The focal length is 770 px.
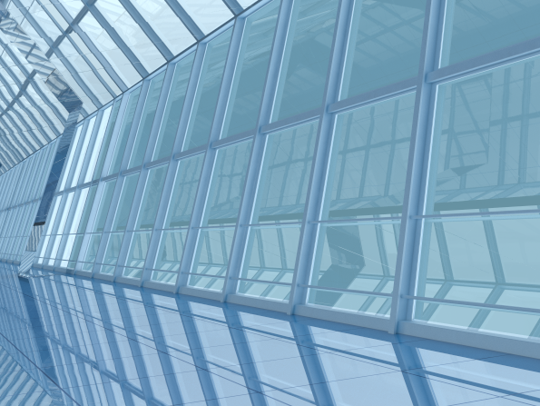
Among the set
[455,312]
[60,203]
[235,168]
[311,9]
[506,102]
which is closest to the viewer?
[60,203]

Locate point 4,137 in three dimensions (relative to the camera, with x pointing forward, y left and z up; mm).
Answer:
(24957, 8538, 2009)

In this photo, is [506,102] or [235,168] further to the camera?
[506,102]

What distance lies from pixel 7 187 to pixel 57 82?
77.7ft

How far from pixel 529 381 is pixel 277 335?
2869 mm

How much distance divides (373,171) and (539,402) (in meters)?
34.8

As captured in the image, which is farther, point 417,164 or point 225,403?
point 417,164

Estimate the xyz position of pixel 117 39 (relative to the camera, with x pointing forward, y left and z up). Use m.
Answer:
(12.82, 2.59, 2.68)

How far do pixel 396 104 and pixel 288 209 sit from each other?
34.8 feet

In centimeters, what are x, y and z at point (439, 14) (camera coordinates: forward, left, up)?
(774, -174, 187)

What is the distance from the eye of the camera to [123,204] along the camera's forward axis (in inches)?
1307

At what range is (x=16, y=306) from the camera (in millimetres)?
12008

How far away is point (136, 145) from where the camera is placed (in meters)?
34.4

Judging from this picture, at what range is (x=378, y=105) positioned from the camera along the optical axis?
40288mm

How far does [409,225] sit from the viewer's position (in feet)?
24.4

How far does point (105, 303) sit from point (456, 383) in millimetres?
7348

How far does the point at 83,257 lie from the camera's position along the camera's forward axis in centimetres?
2009

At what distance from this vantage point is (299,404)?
4.81m

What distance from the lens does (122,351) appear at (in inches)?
281

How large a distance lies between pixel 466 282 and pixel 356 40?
13466 mm

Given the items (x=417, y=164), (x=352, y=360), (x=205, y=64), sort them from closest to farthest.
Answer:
(x=352, y=360), (x=417, y=164), (x=205, y=64)

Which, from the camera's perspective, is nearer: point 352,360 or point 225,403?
point 225,403

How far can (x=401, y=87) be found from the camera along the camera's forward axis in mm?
7991
